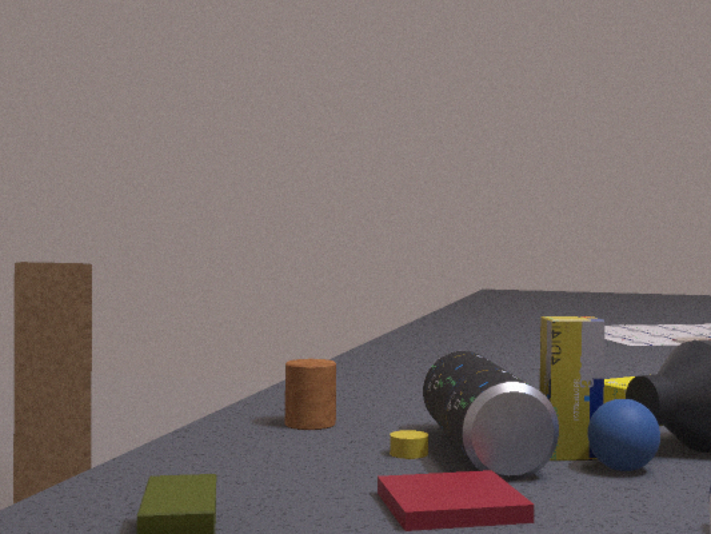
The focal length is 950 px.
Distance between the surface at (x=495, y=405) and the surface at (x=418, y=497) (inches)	3.0
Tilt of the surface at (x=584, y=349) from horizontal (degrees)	90
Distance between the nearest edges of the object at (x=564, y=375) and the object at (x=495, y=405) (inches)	0.3
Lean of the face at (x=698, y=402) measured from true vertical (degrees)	2
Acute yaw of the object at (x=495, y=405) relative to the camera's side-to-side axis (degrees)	84
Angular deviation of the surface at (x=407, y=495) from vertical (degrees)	90
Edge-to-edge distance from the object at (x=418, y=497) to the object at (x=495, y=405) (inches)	0.2
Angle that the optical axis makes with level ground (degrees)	3
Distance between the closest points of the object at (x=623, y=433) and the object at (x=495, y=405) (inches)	0.9
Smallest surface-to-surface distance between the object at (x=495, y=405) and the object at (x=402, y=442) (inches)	0.4
